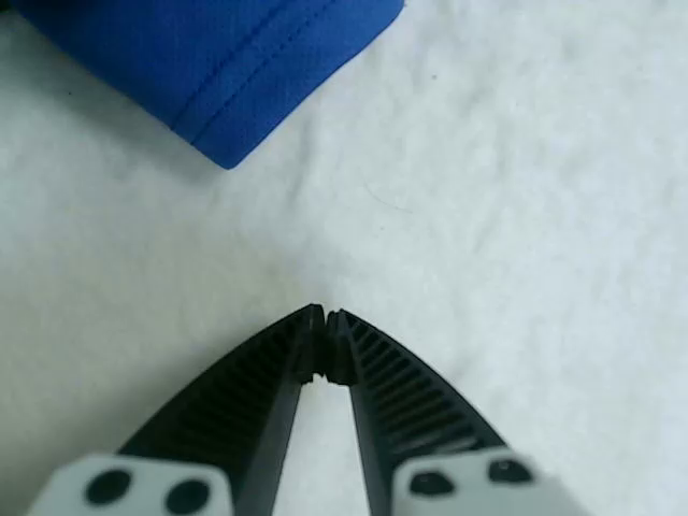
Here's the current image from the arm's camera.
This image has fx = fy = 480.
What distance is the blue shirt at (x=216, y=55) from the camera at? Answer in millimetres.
108mm

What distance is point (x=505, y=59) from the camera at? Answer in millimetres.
146mm

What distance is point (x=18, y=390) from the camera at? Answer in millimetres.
122mm

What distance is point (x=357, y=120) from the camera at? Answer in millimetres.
138mm

